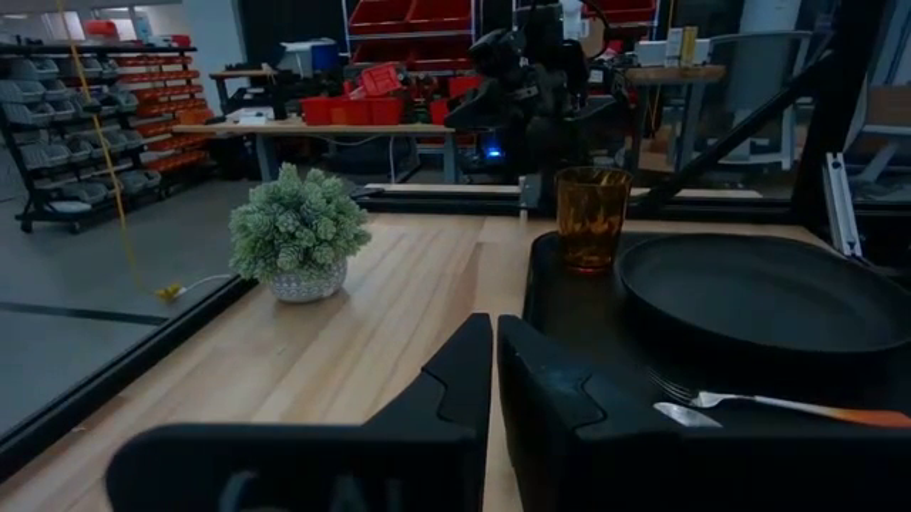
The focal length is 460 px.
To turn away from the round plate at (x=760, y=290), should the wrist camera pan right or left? Left
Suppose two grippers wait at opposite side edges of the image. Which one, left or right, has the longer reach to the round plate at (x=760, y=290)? Left
